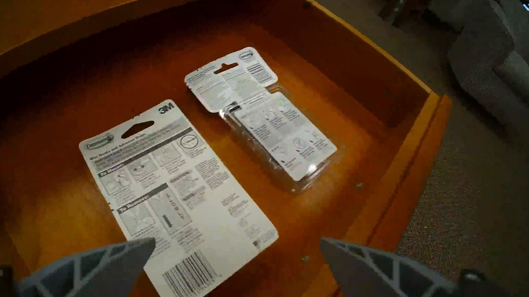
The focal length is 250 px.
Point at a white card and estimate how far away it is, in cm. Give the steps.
Pixel: (168, 188)
Edge pixels: (123, 232), (221, 162)
Size in pixels = √((221 − 123)² + (232 − 162)²) = 120 px
Actual size ≈ 9.8 cm
Depth = focal length × actual size / size in pixels = 250 × 9.8 / 120 = 20.4 cm
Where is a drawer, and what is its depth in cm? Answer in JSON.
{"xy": [19, 201], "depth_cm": 18.9}
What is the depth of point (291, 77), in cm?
34.1
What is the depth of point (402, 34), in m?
1.744
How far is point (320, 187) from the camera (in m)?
0.265
